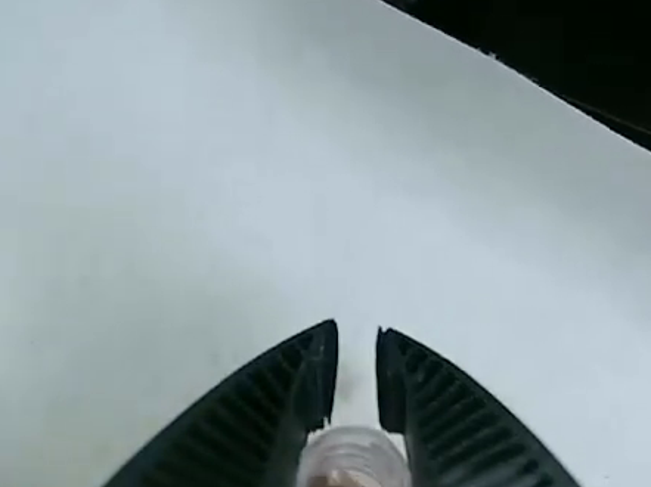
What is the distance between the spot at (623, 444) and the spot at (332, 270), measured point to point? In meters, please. 0.134
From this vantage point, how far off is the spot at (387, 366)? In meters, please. 0.131
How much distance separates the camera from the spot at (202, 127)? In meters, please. 0.322
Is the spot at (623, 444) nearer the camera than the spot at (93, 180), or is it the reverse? spot at (623, 444)
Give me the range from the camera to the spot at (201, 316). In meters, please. 0.258
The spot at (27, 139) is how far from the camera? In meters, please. 0.304
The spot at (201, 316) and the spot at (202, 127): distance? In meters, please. 0.105
